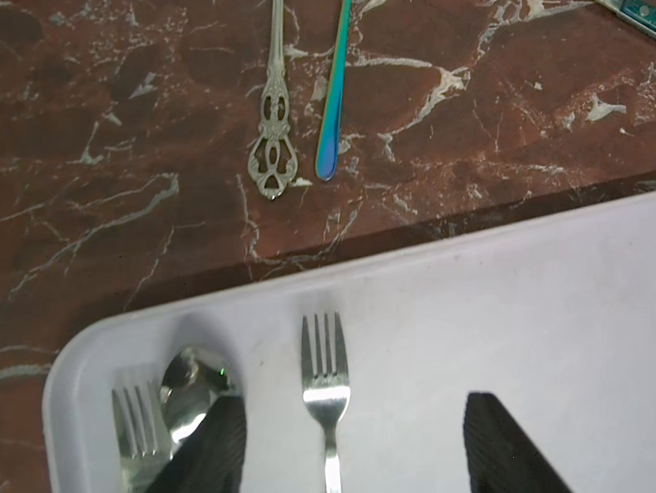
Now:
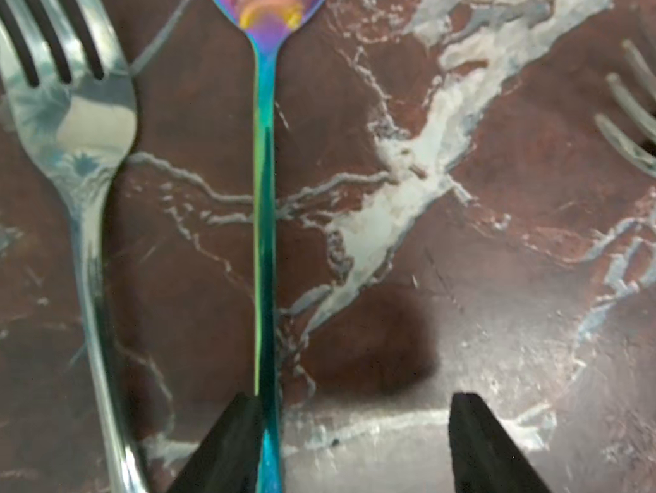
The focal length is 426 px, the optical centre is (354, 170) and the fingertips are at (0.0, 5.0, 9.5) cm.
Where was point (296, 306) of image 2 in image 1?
[358, 0]
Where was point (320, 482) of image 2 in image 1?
[360, 82]
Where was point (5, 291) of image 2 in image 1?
out of view
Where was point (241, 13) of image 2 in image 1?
out of view
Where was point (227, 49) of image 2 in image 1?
out of view
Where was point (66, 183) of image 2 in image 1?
out of view
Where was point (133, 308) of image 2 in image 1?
out of view
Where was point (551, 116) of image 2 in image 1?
out of view
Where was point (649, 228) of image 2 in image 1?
out of view
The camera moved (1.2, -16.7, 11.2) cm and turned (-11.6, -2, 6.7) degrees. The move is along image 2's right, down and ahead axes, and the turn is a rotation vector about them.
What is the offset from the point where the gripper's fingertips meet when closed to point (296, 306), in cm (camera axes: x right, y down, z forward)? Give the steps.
Same point in image 1: (358, 0)
Lens distortion: small, but non-square pixels can throw off triangulation
Estimated depth ~ 10.5 cm
Right of the camera ~ -1.4 cm
Down from the camera ~ 3.2 cm
Offset = (right, down, depth) - fingertips = (-1.4, 3.2, 10.5) - (0.0, 5.0, 9.5) = (-1.4, -1.8, 1.0) cm
Between the fingers? no
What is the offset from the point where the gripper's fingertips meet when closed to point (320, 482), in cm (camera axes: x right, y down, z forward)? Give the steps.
Same point in image 1: (360, 82)
Lens distortion: small
With the camera's turn undone = (360, 82) rotated by (11.6, 2, -6.7) degrees = (360, -14)
Disparity in y = -14 - 482 = -496 px
Pixels from centre = -14 - 170 = -184 px
Depth = (focal length * move down - pixels from centre * move ahead) / disparity = (426 * (-16.7) - (-184) * 11.2) / (-496) = (-7114.2 - (-2060.8)) / (-496) = -5053.4 / (-496) = 10.2 cm
Right of the camera ~ -0.8 cm
Down from the camera ~ 7.0 cm
Offset = (right, down, depth) - fingertips = (-0.8, 7.0, 10.2) - (0.0, 5.0, 9.5) = (-0.8, 2.0, 0.7) cm
Between the fingers? no
